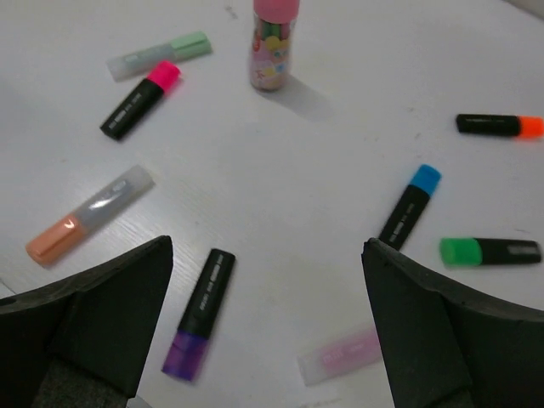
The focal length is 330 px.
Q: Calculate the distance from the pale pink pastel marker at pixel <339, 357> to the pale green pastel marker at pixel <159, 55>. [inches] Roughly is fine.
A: about 14 inches
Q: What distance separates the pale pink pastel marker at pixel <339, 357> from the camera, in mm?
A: about 281 millimetres
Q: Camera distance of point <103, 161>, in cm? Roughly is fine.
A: about 33 centimetres
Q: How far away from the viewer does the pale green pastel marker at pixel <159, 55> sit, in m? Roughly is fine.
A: about 0.37 metres
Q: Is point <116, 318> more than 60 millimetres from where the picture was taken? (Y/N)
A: Y
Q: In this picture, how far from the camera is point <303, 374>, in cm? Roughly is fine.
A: about 27 centimetres
